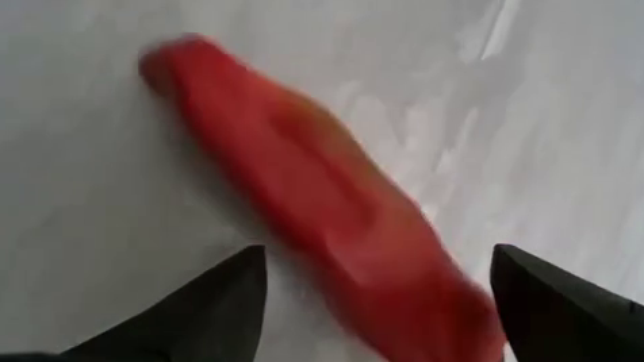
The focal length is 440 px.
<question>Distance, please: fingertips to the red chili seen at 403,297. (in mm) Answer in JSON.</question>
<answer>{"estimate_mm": 10}</answer>
